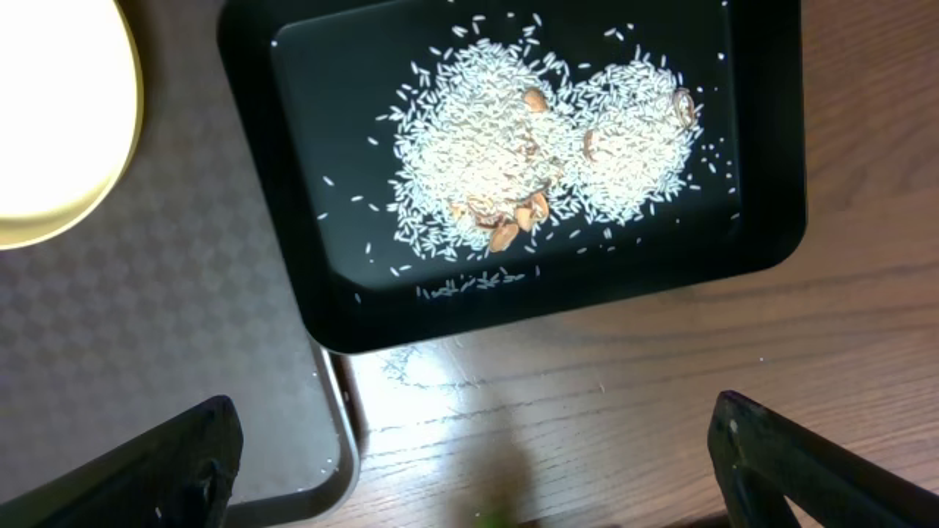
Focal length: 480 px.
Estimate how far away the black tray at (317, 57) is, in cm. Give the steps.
Physical size ≈ 28.5 cm
Edges: (260, 176), (804, 176)
Apparent size = 804 - 260 = 544 px
Depth = focal length · physical size / apparent size = 480 · 28.5 / 544 = 25.1 cm
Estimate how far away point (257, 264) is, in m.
0.283
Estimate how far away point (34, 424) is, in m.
0.304
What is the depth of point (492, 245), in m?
0.285
